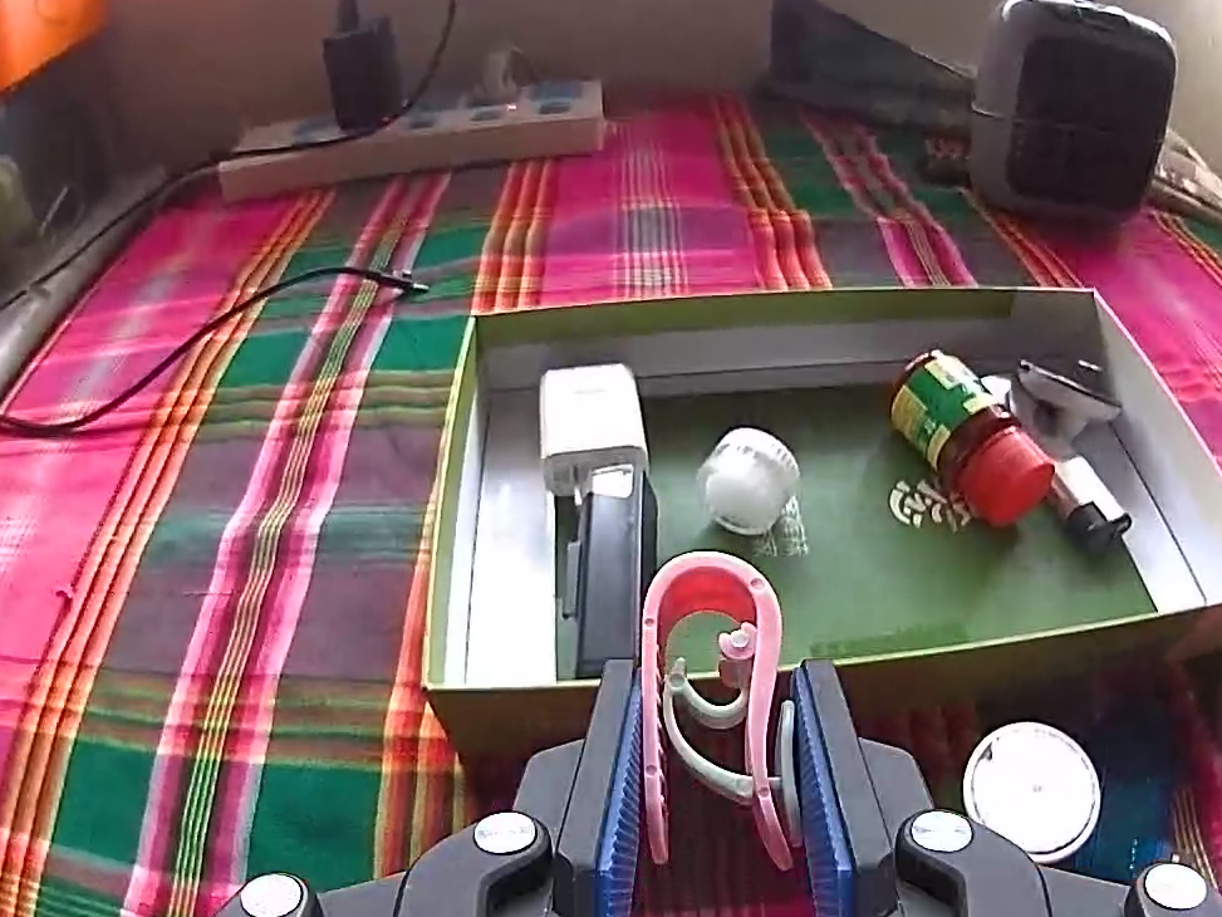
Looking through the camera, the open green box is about 226 millimeters away.
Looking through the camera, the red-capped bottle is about 231 millimeters away.
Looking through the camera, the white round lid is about 152 millimeters away.
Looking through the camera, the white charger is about 238 millimeters away.
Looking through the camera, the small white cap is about 220 millimeters away.
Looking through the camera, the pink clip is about 129 millimeters away.
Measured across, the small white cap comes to 28 millimeters.
